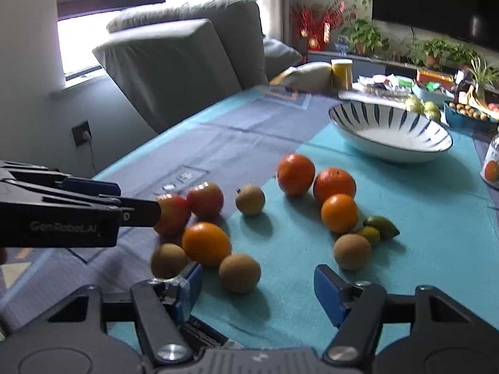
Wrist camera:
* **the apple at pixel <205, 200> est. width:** 1.2in
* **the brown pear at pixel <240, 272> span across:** 1.1in
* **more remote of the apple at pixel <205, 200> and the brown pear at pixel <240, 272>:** the apple
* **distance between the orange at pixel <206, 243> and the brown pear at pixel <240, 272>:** 1.3in
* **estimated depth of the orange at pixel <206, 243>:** 7.6in
